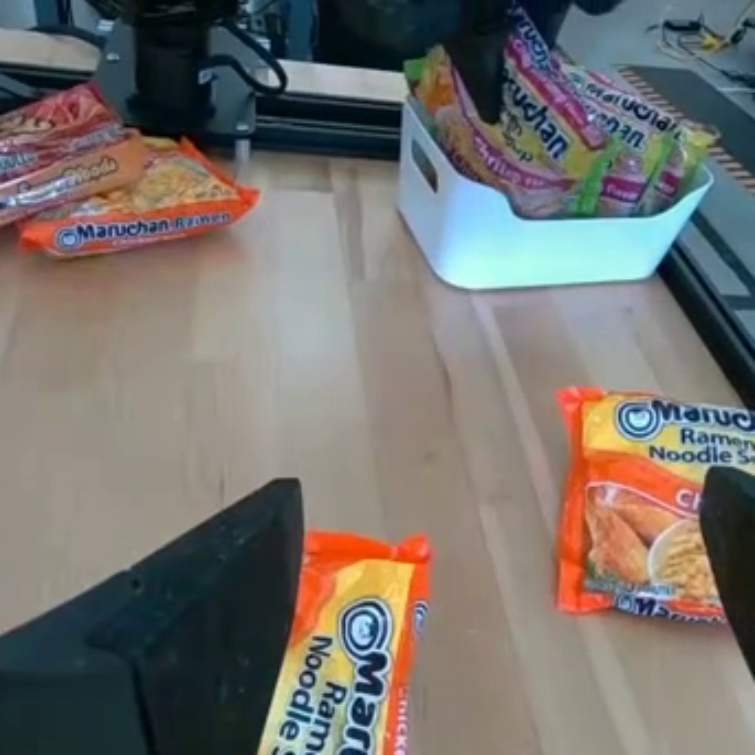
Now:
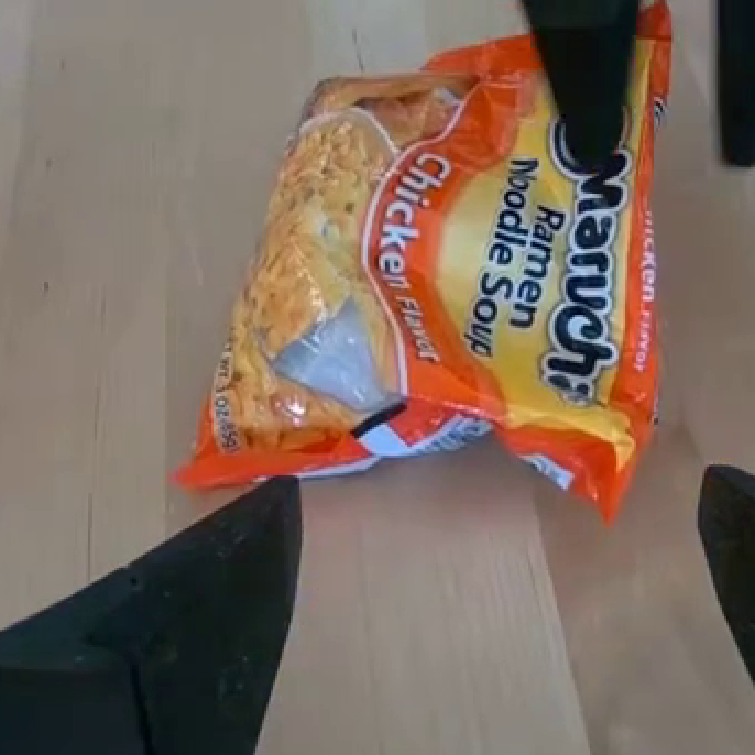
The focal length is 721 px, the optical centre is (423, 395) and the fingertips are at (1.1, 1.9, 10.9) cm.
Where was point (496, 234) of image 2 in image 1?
[288, 712]
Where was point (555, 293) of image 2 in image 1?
out of view
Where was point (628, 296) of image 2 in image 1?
out of view
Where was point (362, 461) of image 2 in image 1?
out of view
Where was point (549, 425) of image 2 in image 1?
out of view
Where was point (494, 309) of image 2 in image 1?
out of view
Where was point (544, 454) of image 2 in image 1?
out of view
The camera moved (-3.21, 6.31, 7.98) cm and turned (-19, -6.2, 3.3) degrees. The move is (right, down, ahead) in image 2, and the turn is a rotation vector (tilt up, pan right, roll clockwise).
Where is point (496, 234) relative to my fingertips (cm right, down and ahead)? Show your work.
Same point in image 1: (288, 712)
Lens distortion: small
Without the rotation = (288, 712) rotated by (19, 6.2, -3.3) degrees = (386, 457)
Parallax in y = 457 - 234 = 223 px
Pixels from centre = 457 - 395 = 62 px
Depth = (focal length × move down - pixels from centre × move ahead) / parallax = (721 × 6.31 - 62 × 7.98) / 223 = (4549.51 - 494.76) / 223 = 4054.75 / 223 = 18.2 cm
Right of the camera = (x - centre x) × depth / focal length = (496 - 423) × 18.2 / 721 = 1.8 cm
Down from the camera = (y - centre y) × depth / focal length = (234 - 395) × 18.2 / 721 = -4.1 cm
Offset = (right, down, depth) - fingertips = (1.8, -4.1, 18.2) - (1.1, 1.9, 10.9) = (0.7, -6.0, 7.3) cm
Between the fingers? no
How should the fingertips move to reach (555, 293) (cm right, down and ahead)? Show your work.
Same point in image 1: out of view, so can't triangulate
Depth by eye ≈ 17.2 cm
Right of the camera = (x - centre x) × depth / focal length = (555 - 423) × 17.2 / 721 = 3.1 cm
Down from the camera = (y - centre y) × depth / focal length = (293 - 395) × 17.2 / 721 = -2.4 cm
Offset = (right, down, depth) - fingertips = (3.1, -2.4, 17.2) - (1.1, 1.9, 10.9) = (2.0, -4.3, 6.3) cm
Between the fingers? no
